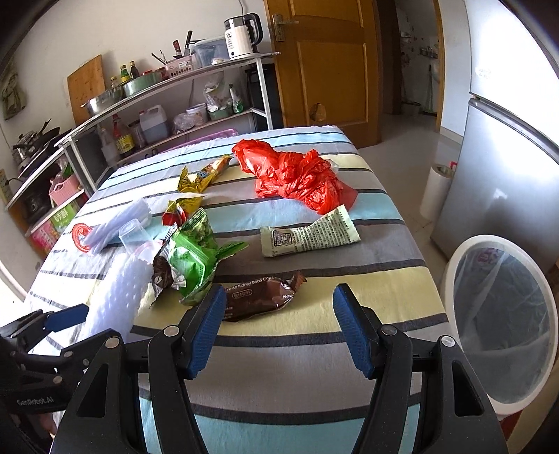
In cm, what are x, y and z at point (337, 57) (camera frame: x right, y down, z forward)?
(36.0, -106.8, 93.1)

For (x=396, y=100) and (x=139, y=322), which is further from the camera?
(x=396, y=100)

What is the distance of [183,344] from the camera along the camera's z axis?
0.069 metres

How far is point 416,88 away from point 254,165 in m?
3.523

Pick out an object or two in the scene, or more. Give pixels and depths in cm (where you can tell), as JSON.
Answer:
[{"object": "green snack bag", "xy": [192, 258], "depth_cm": 14.7}, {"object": "red plastic bag", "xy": [297, 178], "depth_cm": 18.5}, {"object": "brown wrapper", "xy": [262, 297], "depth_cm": 13.9}, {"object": "wooden door", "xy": [324, 63], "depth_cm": 94.0}, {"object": "white round bin", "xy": [499, 314]}, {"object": "pale printed sachet", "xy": [307, 235], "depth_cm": 16.8}]

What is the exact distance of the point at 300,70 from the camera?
939 millimetres

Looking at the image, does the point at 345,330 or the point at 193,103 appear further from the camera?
the point at 193,103

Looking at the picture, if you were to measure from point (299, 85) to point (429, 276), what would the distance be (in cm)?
123.3

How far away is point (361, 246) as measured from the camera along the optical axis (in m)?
0.170

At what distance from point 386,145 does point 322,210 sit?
1.665 m

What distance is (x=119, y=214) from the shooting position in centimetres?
21.2

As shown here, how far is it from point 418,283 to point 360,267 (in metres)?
0.050

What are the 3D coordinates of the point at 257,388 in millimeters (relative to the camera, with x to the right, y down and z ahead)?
(-12, 91, 104)

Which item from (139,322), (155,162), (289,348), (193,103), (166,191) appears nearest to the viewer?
(289,348)

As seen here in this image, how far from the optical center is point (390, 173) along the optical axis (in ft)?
3.810

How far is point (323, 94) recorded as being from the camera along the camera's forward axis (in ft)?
3.553

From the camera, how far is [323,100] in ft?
3.629

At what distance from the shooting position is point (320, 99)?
1100mm
